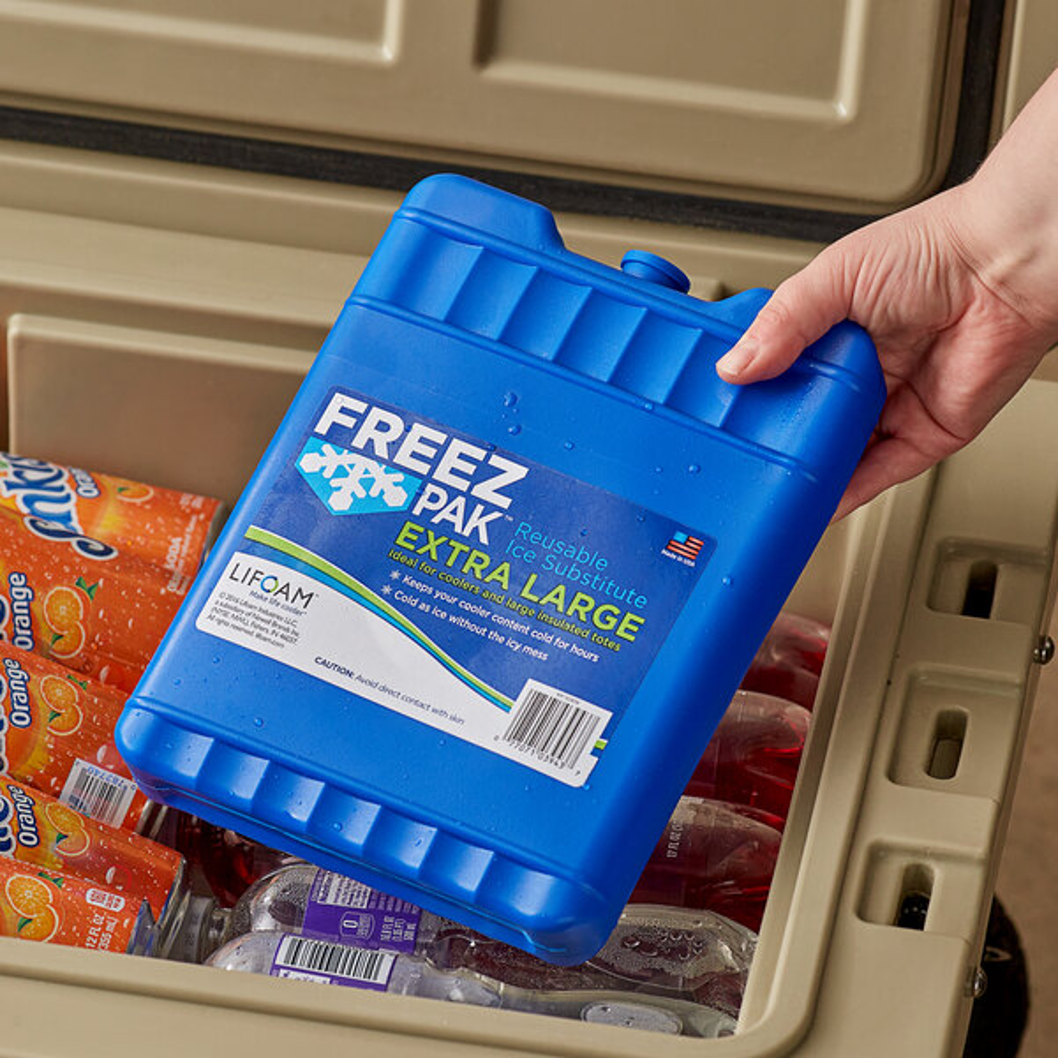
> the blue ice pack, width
23.5 cm
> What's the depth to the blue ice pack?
105.0 cm
